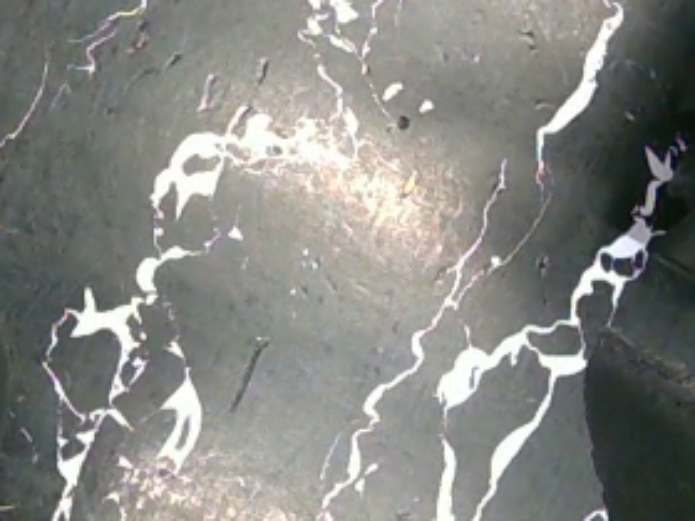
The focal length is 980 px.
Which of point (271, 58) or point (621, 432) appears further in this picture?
point (271, 58)

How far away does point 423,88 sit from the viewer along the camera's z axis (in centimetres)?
30.2

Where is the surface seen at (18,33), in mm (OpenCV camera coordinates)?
(-94, -65, 273)

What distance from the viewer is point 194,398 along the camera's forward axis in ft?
0.95

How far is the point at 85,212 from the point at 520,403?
148 mm

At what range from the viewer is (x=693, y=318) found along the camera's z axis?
0.33 metres

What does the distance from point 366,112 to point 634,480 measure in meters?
0.19

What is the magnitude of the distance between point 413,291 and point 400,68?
0.07m

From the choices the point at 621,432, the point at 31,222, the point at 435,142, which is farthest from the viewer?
the point at 435,142

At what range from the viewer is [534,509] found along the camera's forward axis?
1.044 feet

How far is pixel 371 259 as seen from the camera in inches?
11.84

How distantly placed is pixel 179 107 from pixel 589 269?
0.459 feet

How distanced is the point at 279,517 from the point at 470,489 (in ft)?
0.20

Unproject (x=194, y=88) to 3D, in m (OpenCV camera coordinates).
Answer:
(-0.045, -0.051, 0.285)

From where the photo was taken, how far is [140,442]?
28.7 centimetres

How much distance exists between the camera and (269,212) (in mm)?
292

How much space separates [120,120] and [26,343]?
0.07 m

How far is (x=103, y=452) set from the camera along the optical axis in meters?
0.28

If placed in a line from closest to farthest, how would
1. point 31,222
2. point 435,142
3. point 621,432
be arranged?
point 621,432
point 31,222
point 435,142

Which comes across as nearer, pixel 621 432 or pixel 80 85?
pixel 621 432

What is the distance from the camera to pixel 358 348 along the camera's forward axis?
30.1 centimetres

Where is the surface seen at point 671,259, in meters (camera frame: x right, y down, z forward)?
(0.095, -0.001, 0.291)
